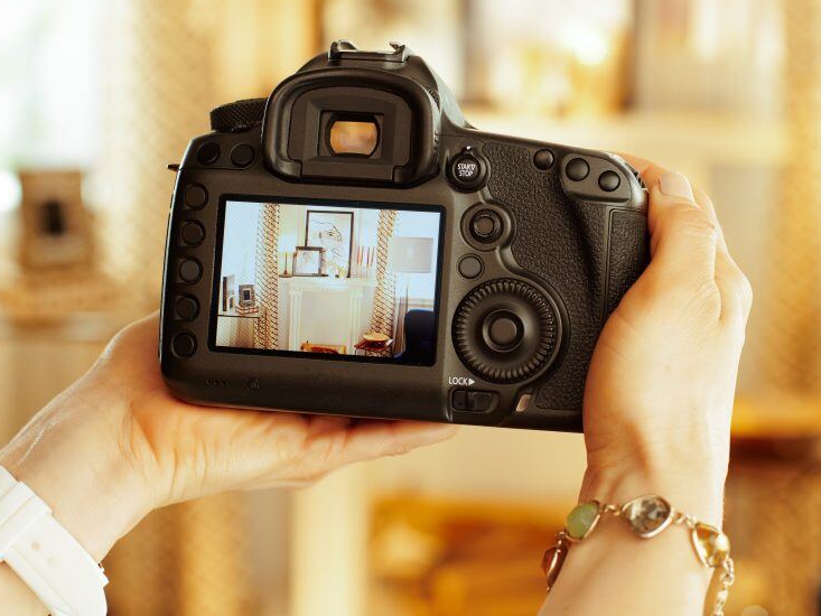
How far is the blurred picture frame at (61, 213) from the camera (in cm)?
250.4
